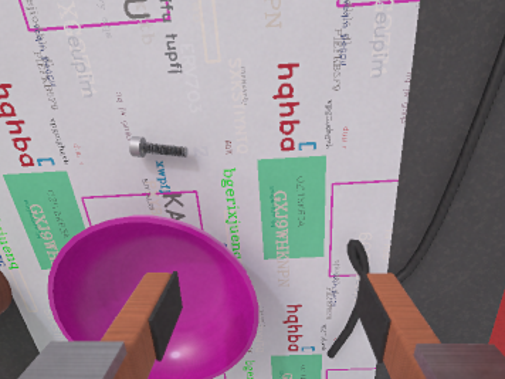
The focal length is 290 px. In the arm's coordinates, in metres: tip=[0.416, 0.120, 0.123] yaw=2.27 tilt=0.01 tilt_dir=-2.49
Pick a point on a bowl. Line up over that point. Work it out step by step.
Bowl: at (119, 264)
Spot straight below the gripper: (268, 235)
Gap right in the image ≈ -0.098 m
Gap up in the image ≈ -0.019 m
Image right, in the arm's axes = (cos(yaw), sin(yaw)) = (cos(2.27), sin(2.27)) = (-0.644, 0.765)
Image up, in the arm's axes = (-sin(yaw), cos(yaw)) = (-0.765, -0.644)
Move = gap right × image right + gap up × image up = -0.098 × (-0.644, 0.765) + (-0.019) × (-0.765, -0.644) = (0.078, -0.063) m
Target = tip + move = (0.416, 0.120) + (0.078, -0.063) = (0.494, 0.057) m
Length of the move = √(0.078² + (-0.063)²) = 0.100 m
Lined up to begin with (within 0.02 m)? 0.100 ≥ 0.02, so no
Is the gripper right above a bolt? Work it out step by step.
Bolt: at (156, 148)
Spot straight below the gripper: (268, 235)
Gap right in the image ≈ -0.062 m
Gap up in the image ≈ 0.057 m
Image right, in the arm's axes = (cos(yaw), sin(yaw)) = (cos(2.27), sin(2.27)) = (-0.644, 0.765)
Image up, in the arm's axes = (-sin(yaw), cos(yaw)) = (-0.765, -0.644)
Move = gap right × image right + gap up × image up = -0.062 × (-0.644, 0.765) + 0.057 × (-0.765, -0.644) = (-0.004, -0.084) m
Target = tip + move = (0.416, 0.120) + (-0.004, -0.084) = (0.412, 0.036) m
Length of the move = √((-0.004)² + (-0.084)²) = 0.084 m
Lined up (within 0.02 m)? 0.084 ≥ 0.02, so no
